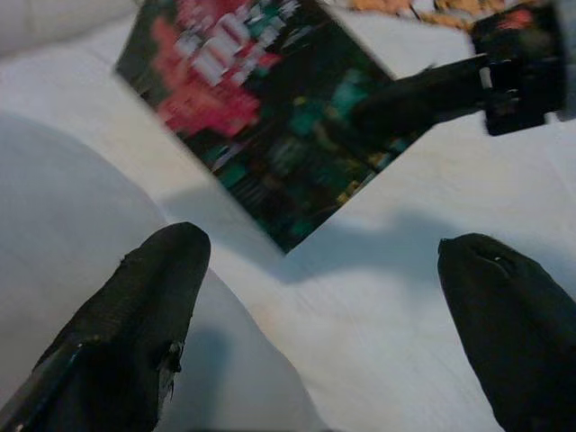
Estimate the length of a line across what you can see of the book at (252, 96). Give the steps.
Real size ≈ 14.0 cm
Edge pixels: (192, 153), (334, 21)
Apparent size = √((334 − 192)² + (153 − 21)²) = 194 px
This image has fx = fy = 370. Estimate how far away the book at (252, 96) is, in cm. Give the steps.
Depth = focal length × real size / apparent size = 370 × 14.0 / 194 = 26.7 cm
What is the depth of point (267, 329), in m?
0.293
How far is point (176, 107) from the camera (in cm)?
27.8
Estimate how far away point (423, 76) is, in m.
0.204
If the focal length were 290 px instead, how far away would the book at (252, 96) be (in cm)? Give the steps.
Depth = focal length × real size / apparent size = 290 × 14.0 / 194 = 20.9 cm
